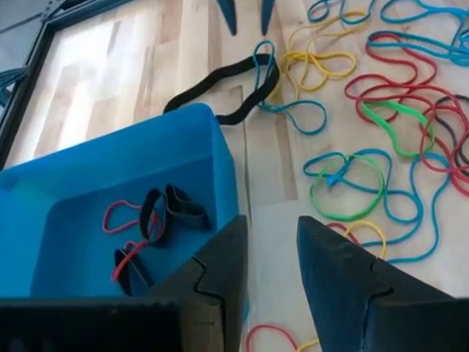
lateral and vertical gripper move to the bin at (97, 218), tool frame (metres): left: 0.167, down: 0.110
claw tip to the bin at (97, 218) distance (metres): 0.293
